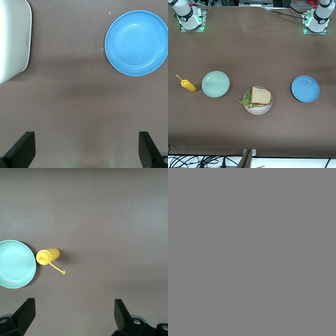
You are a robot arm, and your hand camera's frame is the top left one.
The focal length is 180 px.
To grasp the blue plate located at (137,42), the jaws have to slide right.
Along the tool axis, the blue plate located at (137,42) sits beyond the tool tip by 39 centimeters.
